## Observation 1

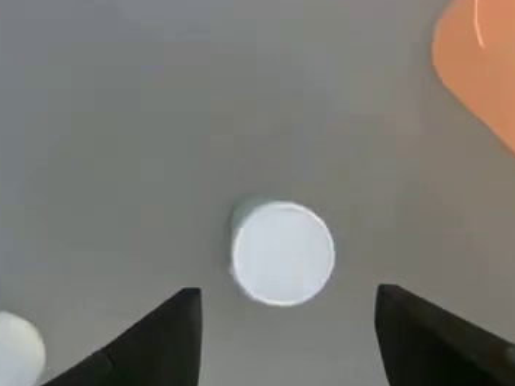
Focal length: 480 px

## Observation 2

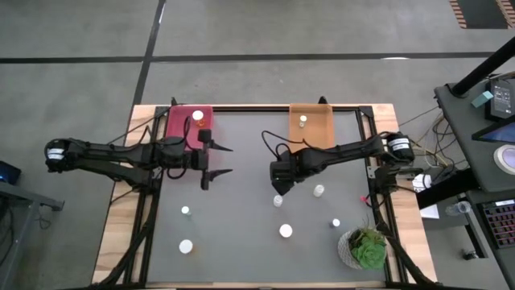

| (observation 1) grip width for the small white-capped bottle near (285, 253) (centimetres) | 2.9 |
